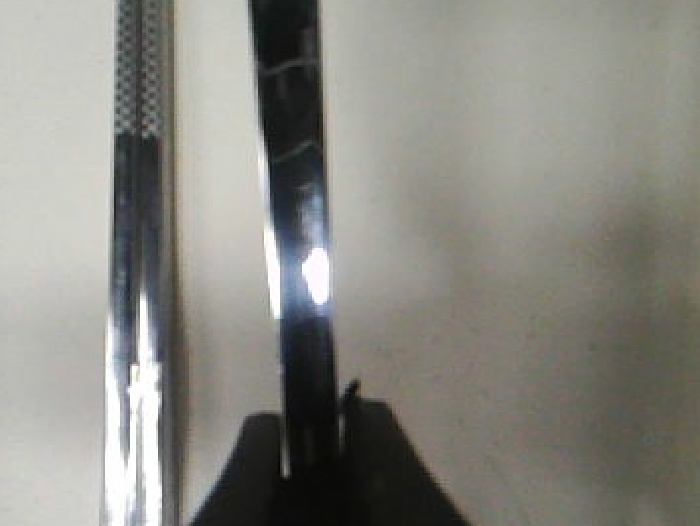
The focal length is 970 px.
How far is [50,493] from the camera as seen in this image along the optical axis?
0.534 ft

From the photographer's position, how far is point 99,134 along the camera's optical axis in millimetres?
156

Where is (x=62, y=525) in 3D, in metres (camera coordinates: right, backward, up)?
(-0.048, -0.163, -0.044)

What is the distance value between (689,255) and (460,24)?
4.8cm

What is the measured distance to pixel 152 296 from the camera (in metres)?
0.16

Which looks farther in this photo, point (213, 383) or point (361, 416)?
point (213, 383)

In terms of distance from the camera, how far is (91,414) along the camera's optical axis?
16.1cm

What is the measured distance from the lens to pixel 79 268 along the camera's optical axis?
0.520ft

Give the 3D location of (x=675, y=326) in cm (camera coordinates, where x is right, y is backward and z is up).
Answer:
(4.8, -14.7, -0.9)

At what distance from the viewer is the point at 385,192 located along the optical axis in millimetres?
151

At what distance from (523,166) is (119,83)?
0.213 ft

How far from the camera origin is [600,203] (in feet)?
0.48

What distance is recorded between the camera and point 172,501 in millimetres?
160

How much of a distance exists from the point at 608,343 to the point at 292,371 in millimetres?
64

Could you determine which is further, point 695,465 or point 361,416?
point 695,465

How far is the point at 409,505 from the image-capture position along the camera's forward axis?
9.0cm

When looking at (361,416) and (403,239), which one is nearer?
(361,416)

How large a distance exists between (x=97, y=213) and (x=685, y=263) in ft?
0.30

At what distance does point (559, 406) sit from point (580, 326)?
0.01m

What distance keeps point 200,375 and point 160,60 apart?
5.1 cm

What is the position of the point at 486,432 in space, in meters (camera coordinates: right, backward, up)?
(0.021, -0.153, -0.026)
